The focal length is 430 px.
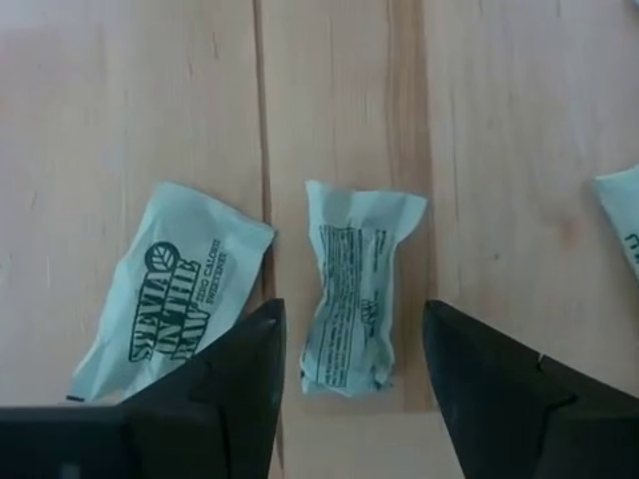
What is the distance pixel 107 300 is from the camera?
0.117 m

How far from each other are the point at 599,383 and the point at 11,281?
0.139 meters

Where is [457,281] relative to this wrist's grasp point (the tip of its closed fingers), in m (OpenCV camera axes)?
(0.027, -0.009, 0.005)

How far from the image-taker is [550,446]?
58mm

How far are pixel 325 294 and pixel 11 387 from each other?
0.302 feet

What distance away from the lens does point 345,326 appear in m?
0.108

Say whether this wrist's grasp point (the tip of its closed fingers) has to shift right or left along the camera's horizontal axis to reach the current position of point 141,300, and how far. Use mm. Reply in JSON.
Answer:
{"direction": "left", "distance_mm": 55}

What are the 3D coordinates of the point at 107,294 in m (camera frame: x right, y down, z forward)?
(-0.058, 0.015, 0.117)

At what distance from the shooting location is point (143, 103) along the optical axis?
0.385 ft

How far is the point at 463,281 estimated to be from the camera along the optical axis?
11.4cm

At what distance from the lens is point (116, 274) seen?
0.362 ft

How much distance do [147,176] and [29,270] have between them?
4.2 centimetres

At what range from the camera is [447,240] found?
0.376 feet

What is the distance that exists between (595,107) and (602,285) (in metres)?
0.047

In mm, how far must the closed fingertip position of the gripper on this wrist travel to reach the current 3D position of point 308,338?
14

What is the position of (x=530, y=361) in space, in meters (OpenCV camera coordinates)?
(0.035, 0.020, 0.072)

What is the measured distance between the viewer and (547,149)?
0.114 meters

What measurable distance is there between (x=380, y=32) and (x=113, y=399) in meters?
0.122

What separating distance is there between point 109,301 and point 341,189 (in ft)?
0.219

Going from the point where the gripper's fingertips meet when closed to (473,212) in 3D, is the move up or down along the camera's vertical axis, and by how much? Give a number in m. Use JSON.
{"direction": "up", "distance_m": 0.027}

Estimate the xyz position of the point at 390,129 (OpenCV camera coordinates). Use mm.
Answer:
(19, -29, 115)

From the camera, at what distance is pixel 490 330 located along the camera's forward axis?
0.086m
